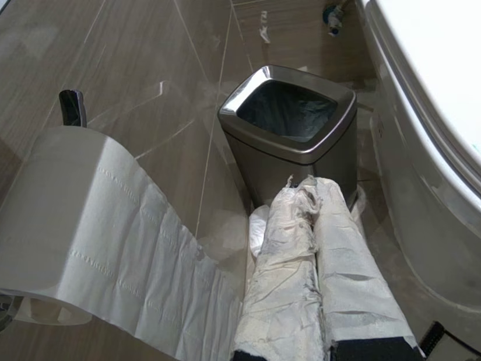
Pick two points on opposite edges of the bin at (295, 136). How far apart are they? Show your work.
True span ≈ 23.9 cm
Edge pixels: (226, 135), (356, 137)
Span in pixels = √((356 - 226)² + (137 - 135)²) = 130 px
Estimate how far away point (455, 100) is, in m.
0.395
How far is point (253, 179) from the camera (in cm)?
78.3
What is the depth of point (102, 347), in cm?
33.6
